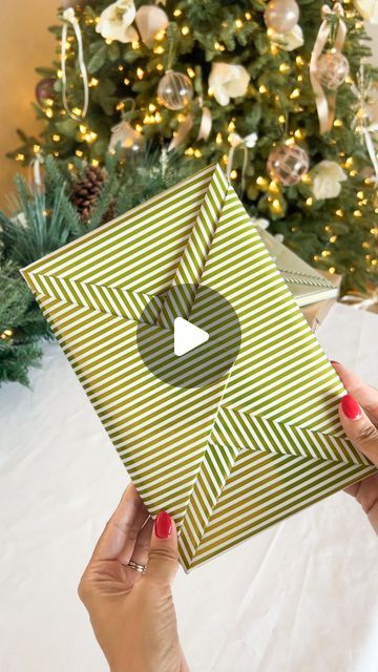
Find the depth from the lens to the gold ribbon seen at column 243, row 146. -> Its depth is about 143.2 cm.
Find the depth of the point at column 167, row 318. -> Its depth is about 86.0 cm.
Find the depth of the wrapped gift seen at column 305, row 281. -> Its depth is about 113.5 cm.
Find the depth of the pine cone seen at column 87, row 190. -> Its depth is about 128.7 cm.
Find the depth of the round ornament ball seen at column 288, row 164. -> Its depth is about 141.0 cm.
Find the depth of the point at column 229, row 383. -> Its depth is about 85.2 cm.
